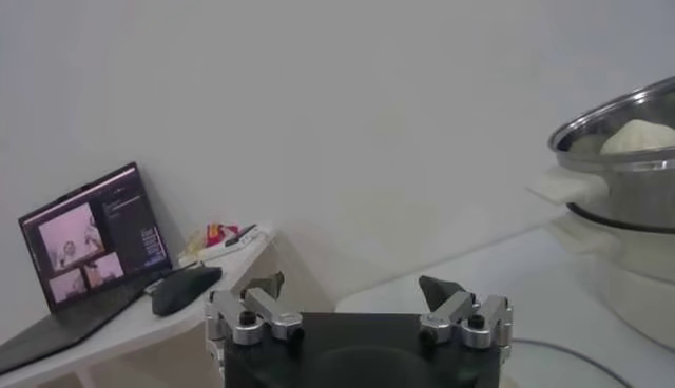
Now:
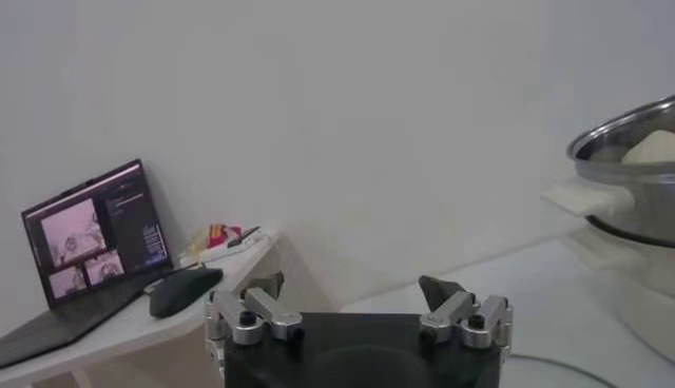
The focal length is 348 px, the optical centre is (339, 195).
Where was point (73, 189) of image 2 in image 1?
[69, 194]
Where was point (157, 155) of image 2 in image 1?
[152, 157]
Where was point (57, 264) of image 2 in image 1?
[57, 268]
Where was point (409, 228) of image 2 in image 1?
[402, 221]
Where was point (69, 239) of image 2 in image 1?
[67, 244]
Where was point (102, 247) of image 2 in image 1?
[101, 250]
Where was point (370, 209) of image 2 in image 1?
[364, 204]
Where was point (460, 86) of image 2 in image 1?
[447, 82]
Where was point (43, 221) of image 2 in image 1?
[41, 227]
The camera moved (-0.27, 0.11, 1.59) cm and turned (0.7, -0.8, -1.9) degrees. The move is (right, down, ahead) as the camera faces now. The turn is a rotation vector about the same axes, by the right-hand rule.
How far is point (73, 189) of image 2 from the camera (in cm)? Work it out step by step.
In image 1: (69, 194)
Lens distortion: small
Corrected for the turn = (69, 194) rotated by (-0.7, 0.8, 1.9) degrees = (77, 189)
Parallax in x = 77 - 73 = 4 px, too small to triangulate
Estimated depth ~ 77.3 cm
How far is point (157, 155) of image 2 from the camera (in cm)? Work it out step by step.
In image 1: (152, 157)
Lens distortion: small
Corrected for the turn = (152, 157) rotated by (-0.7, 0.8, 1.9) degrees = (160, 156)
Parallax in x = 160 - 157 = 3 px, too small to triangulate
Estimated depth ~ 74.0 cm
